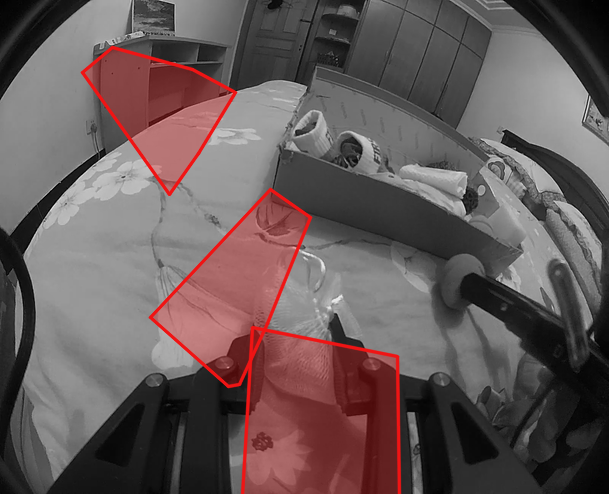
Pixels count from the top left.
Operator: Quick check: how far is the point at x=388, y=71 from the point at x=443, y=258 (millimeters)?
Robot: 2904 millimeters.
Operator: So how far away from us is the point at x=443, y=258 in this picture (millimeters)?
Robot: 193 millimeters.
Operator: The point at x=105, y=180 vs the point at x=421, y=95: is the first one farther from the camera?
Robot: Nope.
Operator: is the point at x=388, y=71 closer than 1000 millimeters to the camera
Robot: Nope.
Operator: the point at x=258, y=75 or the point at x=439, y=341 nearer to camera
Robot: The point at x=439, y=341.
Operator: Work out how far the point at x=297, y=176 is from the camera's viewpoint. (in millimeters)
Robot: 152 millimeters.
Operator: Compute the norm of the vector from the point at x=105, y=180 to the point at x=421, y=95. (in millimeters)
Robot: 3169 millimeters.
